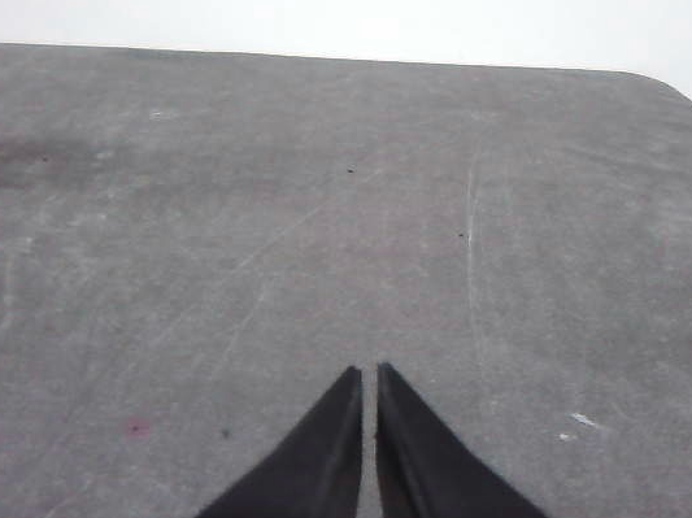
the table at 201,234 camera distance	37 centimeters
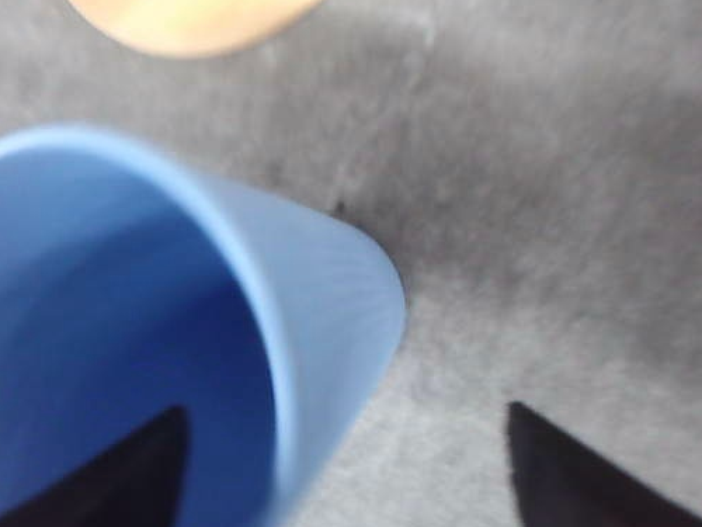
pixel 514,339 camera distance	18 centimeters
